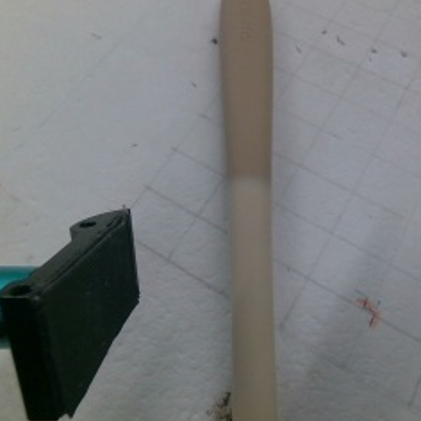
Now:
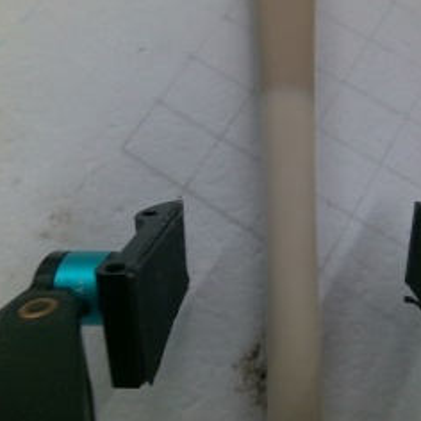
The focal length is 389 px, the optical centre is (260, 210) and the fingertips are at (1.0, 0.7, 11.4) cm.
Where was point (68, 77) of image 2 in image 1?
[75, 170]
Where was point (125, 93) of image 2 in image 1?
[120, 182]
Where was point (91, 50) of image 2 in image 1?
[94, 148]
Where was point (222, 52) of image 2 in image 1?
[199, 145]
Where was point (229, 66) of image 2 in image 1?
[205, 156]
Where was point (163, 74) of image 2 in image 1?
[151, 164]
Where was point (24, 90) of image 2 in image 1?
[39, 182]
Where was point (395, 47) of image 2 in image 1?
[342, 134]
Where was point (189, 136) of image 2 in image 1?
[172, 215]
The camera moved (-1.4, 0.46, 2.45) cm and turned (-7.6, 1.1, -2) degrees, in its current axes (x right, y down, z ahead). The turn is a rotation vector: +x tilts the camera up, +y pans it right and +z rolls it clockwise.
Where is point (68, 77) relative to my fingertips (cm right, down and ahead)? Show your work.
In image 1: (75, 170)
Lens distortion: small
With the camera's turn undone = (75, 170) rotated by (7.6, -1.1, 2) degrees = (64, 109)
Parallax in y = 109 − 77 = 32 px
Pixels from centre = 109 − 210 = -101 px
Depth = (focal length × move down − pixels from centre × move ahead) ÷ parallax = (389 × 0.46 − (-101) × 2.45) ÷ 32 = (178.94 − (-247.45)) ÷ 32 = 426.39 ÷ 32 = 13.3 cm
Right of the camera = (x − centre x) × depth ÷ focal length = (68 − 260) × 13.3 ÷ 389 = -6.6 cm
Down from the camera = (y − centre y) × depth ÷ focal length = (77 − 210) × 13.3 ÷ 389 = -4.5 cm
From the fingertips = (right, down, depth) − fingertips = (-6.6, -4.5, 13.3) − (1.0, 0.7, 11.4) = (-7.6, -5.2, 1.9) cm
Between the fingers? no
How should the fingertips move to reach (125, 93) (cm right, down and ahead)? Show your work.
In image 1: (120, 182)
Lens distortion: small
With the camera's turn undone = (120, 182) rotated by (7.6, -1.1, 2) degrees = (111, 124)
Parallax in y = 124 − 93 = 31 px
Pixels from centre = 124 − 210 = -86 px
Depth = (focal length × move down − pixels from centre × move ahead) ÷ parallax = (389 × 0.46 − (-86) × 2.45) ÷ 31 = (178.94 − (-210.7)) ÷ 31 = 389.64 ÷ 31 = 12.6 cm
Right of the camera = (x − centre x) × depth ÷ focal length = (125 − 260) × 12.6 ÷ 389 = -4.4 cm
Down from the camera = (y − centre y) × depth ÷ focal length = (93 − 210) × 12.6 ÷ 389 = -3.8 cm
From the fingertips = (right, down, depth) − fingertips = (-4.4, -3.8, 12.6) − (1.0, 0.7, 11.4) = (-5.4, -4.5, 1.2) cm
Between the fingers? no
